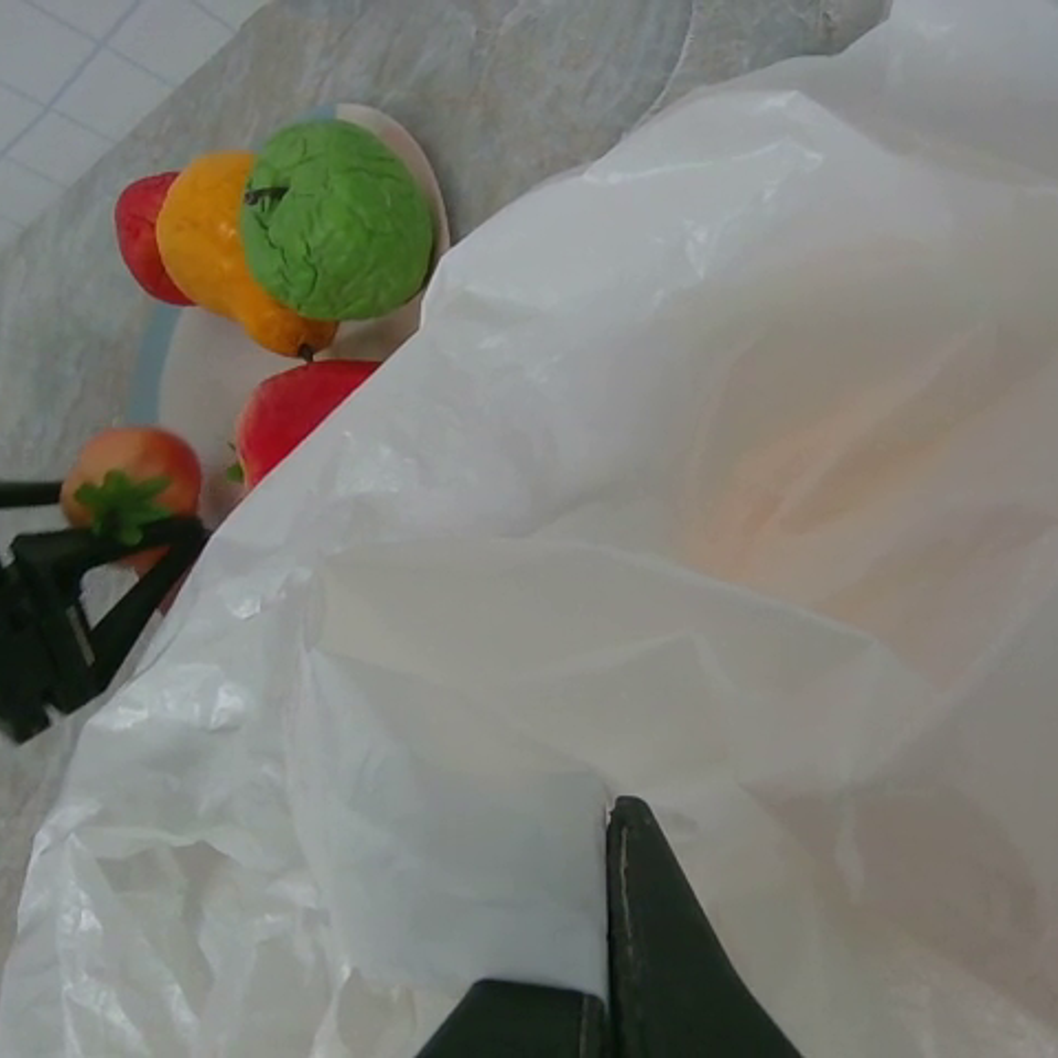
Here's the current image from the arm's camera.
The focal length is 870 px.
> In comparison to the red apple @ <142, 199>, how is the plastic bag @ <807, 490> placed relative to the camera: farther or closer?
closer
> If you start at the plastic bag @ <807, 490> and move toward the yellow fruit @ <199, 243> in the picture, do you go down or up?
up
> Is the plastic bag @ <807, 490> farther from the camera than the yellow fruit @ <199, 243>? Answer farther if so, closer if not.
closer
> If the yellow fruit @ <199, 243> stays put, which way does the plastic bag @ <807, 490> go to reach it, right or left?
left
